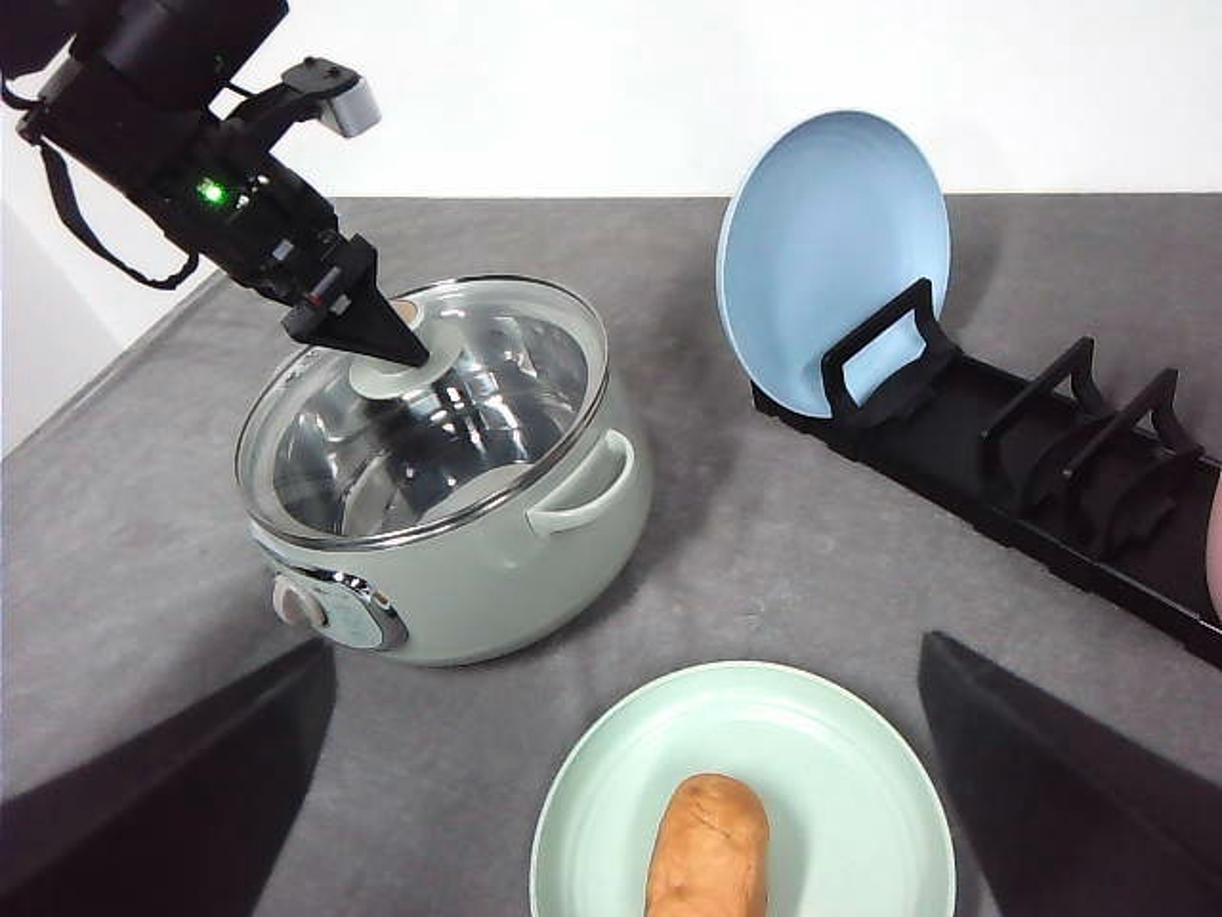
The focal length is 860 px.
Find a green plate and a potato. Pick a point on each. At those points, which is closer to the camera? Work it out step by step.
Green plate: pixel (802, 734), depth ≈ 45.9 cm
Potato: pixel (707, 845), depth ≈ 38.6 cm
Depths: 38.6 < 45.9
Closer to the camera: potato
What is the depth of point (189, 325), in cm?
95.8
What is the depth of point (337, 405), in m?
0.60
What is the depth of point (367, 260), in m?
0.47
